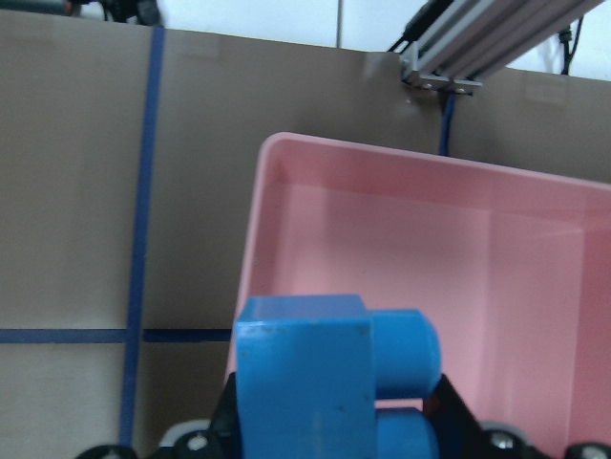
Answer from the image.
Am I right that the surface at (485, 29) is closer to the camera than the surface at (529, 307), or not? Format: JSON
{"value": true}
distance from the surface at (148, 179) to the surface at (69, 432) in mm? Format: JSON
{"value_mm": 197}
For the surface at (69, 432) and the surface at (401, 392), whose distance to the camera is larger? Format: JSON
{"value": "surface at (69, 432)"}
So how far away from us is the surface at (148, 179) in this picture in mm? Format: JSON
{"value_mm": 346}
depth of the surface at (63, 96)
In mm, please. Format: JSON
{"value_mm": 339}
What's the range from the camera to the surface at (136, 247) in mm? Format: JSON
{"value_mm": 342}
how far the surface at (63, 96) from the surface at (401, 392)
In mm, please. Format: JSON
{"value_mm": 336}
